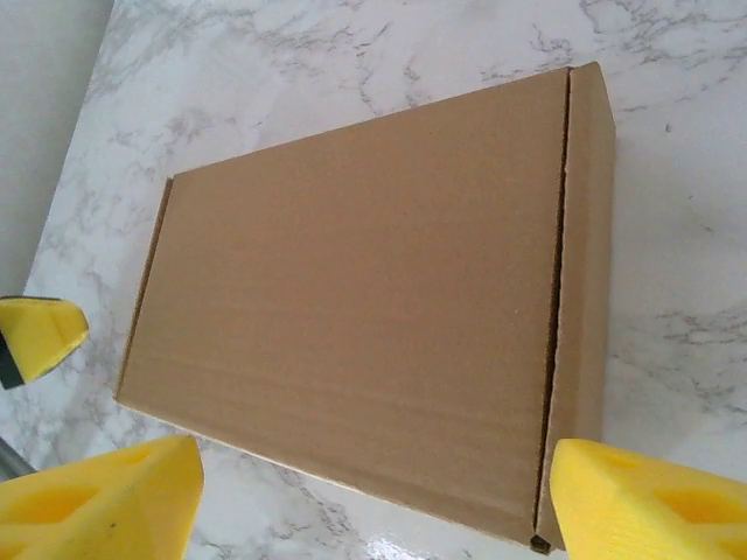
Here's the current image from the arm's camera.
The side-to-side move that centers the gripper on the box at (363, 316) is 0.006 metres left.
The along-axis distance from the fingertips to the box at (363, 316) works out to 0.097 metres.
